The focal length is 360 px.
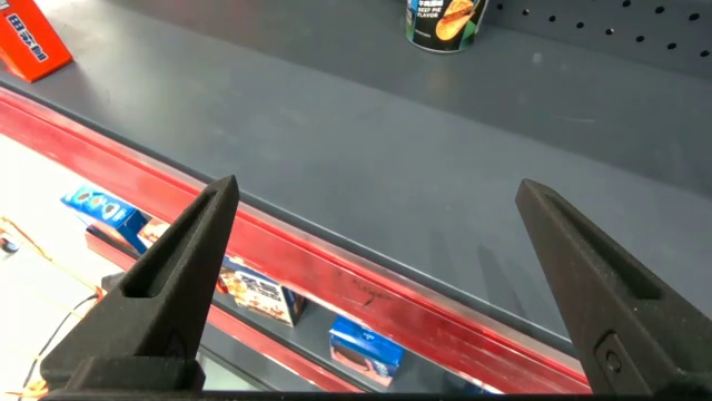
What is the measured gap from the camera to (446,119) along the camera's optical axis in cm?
23.1

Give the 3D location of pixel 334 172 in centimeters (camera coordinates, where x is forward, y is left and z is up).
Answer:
(20.2, 1.1, 1.5)

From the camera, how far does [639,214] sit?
0.195m

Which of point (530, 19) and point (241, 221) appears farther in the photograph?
point (530, 19)

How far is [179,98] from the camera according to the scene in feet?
0.753

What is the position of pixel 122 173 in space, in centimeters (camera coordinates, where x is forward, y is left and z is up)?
(20.8, 13.4, 1.5)

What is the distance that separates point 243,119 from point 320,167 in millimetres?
61

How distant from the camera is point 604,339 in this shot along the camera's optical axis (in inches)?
3.15

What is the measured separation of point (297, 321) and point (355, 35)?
0.386m

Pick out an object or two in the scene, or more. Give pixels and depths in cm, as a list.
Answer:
- dark grey shelf (367, 123): 22.6 cm

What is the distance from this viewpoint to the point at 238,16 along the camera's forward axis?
0.293 m

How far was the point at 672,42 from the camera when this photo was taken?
0.275m

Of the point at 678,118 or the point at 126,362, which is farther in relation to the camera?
the point at 678,118

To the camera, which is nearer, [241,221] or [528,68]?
[241,221]

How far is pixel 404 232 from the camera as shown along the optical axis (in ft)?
0.598

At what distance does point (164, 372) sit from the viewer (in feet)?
0.201

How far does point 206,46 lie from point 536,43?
0.854 feet

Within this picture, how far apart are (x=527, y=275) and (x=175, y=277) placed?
15.5cm
